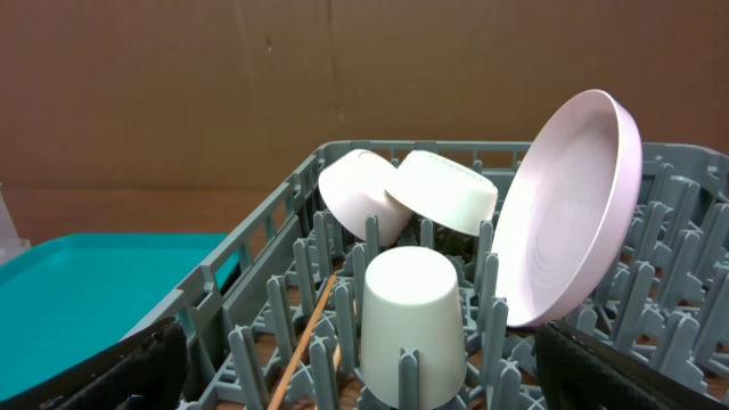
fingertips—the small white cup at pixel x=411, y=314 distance?
A: 164 millimetres
B: 55 millimetres
C: 79 millimetres
D: 114 millimetres
-> D
